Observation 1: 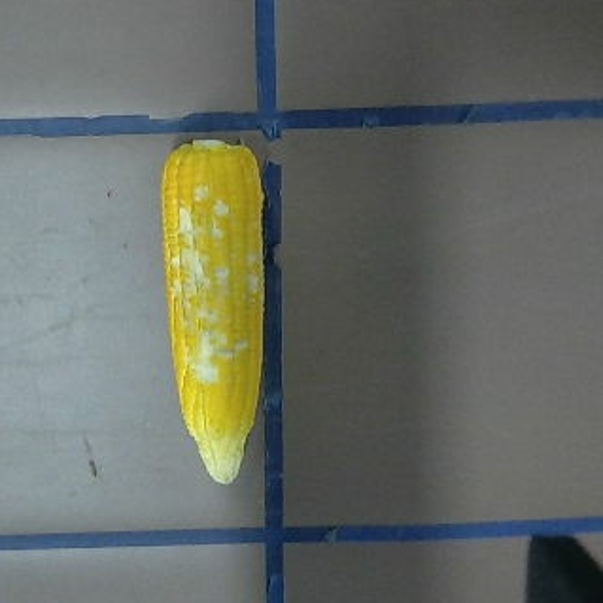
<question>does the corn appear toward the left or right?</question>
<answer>left</answer>
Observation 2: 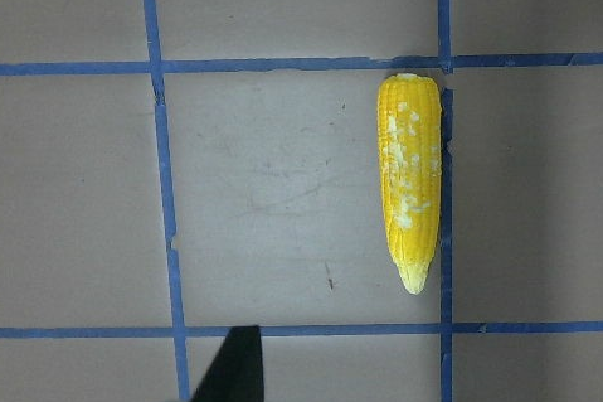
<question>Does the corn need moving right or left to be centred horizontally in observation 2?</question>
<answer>left</answer>
